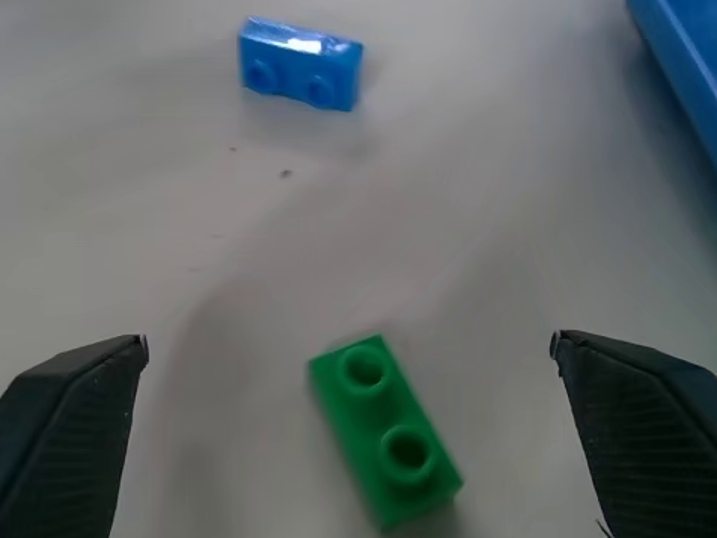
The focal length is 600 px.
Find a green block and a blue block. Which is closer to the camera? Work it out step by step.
Green block: at (404, 470), depth ≈ 9.9 cm
Blue block: at (291, 62), depth ≈ 15.1 cm
Comparison: 9.9 < 15.1
Answer: green block
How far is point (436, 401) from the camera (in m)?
0.109
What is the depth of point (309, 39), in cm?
15.0
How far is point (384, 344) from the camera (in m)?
0.114
